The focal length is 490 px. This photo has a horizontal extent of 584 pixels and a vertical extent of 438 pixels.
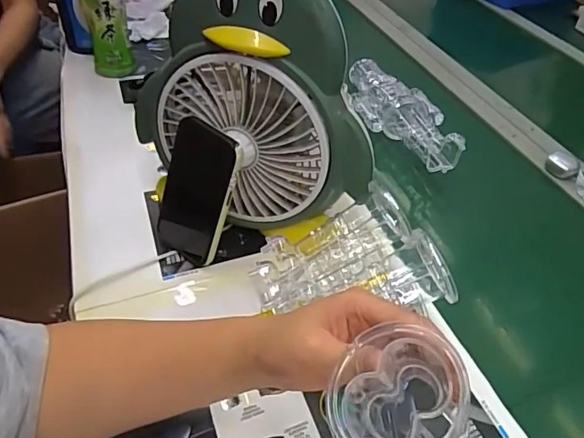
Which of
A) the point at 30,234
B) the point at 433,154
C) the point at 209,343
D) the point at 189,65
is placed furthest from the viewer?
the point at 30,234

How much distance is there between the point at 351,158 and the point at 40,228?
0.565 meters

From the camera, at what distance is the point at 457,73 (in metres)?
0.922

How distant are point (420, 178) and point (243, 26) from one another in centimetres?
47.4

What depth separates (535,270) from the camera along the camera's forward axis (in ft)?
2.651

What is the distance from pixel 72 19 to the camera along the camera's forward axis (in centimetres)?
82.2

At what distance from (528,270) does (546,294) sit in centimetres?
4.9

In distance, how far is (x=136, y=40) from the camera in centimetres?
92.3

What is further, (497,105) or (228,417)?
(497,105)

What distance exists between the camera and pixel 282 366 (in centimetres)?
30.8

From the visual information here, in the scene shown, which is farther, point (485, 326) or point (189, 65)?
point (485, 326)

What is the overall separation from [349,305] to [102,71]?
2.253 feet

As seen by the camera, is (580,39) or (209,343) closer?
(209,343)

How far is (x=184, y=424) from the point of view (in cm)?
42.2

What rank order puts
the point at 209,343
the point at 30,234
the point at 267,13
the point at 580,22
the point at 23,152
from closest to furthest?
the point at 209,343 < the point at 267,13 < the point at 30,234 < the point at 580,22 < the point at 23,152

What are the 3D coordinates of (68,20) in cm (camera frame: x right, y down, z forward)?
(-36.4, -33.3, 83.1)

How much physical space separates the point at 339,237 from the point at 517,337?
0.545 m

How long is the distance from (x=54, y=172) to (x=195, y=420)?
988 millimetres

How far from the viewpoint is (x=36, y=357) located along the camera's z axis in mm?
378

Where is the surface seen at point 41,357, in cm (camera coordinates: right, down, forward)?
(-17.6, 9.7, 38.0)

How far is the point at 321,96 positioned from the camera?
0.442 meters

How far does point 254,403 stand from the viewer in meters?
0.433

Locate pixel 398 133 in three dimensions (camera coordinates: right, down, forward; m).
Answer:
(0.171, -0.137, 0.748)
